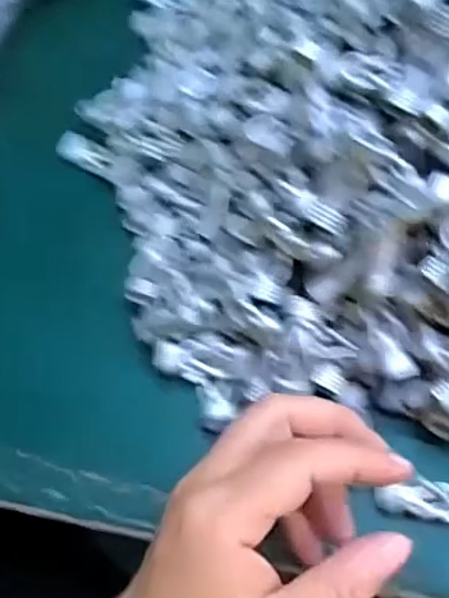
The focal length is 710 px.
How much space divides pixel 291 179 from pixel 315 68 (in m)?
0.048

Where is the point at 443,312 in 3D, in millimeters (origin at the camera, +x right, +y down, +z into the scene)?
(91, 6, 298)

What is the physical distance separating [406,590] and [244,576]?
105mm

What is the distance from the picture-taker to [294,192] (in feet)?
1.017

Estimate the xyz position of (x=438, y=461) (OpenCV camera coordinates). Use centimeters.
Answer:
(9.8, 7.5, 32.8)

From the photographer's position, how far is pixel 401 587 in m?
0.309

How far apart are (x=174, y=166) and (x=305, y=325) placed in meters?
0.115

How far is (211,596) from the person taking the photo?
235 millimetres

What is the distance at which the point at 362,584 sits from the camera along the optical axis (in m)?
0.242

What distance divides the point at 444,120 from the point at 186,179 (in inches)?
5.42

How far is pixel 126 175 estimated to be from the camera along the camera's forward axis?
36.9cm

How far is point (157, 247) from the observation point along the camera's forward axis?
0.344m

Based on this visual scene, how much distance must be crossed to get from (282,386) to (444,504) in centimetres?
8.6

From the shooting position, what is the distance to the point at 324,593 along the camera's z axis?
0.790 ft

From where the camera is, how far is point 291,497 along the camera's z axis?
24.2cm

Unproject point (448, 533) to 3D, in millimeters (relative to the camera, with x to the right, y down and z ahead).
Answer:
(99, 104, 318)

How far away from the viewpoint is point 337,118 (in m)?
0.303

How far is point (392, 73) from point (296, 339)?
119 millimetres
